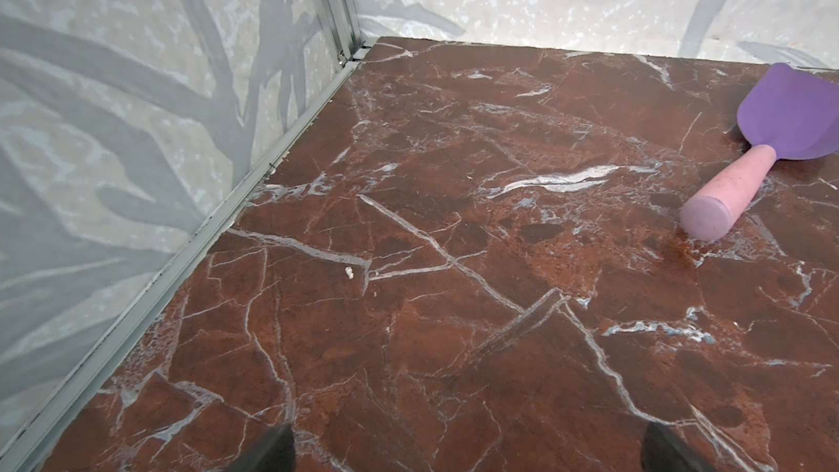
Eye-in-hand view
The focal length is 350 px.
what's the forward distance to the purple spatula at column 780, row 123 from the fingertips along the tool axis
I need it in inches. That'd be 8.0 in.
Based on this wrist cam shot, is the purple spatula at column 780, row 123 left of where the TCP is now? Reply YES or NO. NO.
